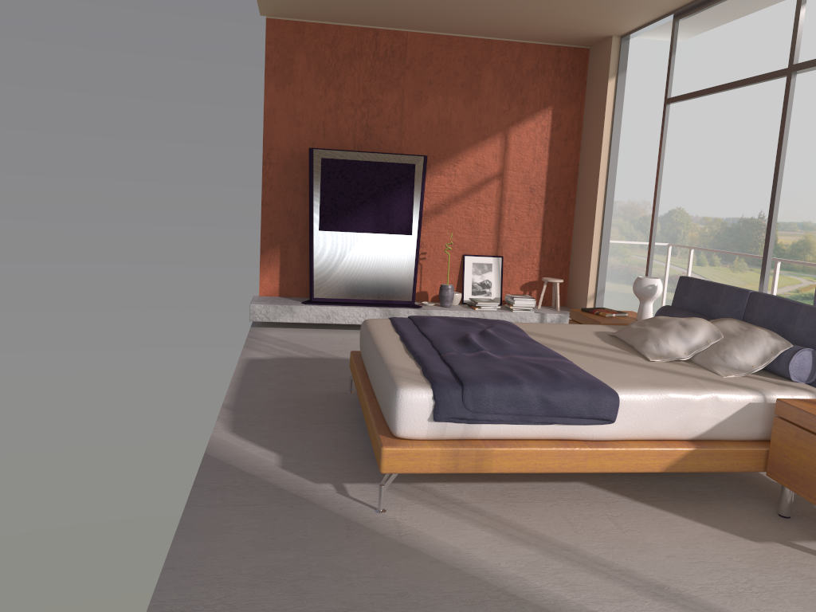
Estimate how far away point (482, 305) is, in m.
7.677
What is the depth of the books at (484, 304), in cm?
766.9
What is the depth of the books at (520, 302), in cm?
770.7
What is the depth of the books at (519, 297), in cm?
770.3
